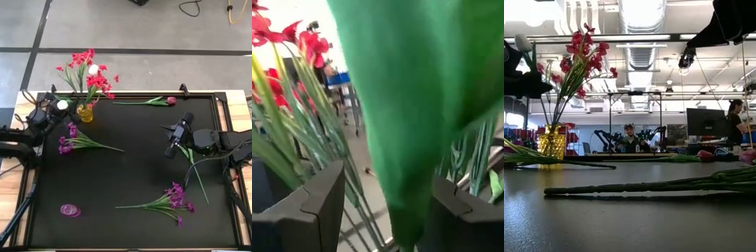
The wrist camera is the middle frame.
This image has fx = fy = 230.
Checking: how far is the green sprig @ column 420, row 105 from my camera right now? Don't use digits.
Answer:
Six centimetres
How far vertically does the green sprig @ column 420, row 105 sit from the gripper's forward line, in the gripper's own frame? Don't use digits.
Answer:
Up by four centimetres
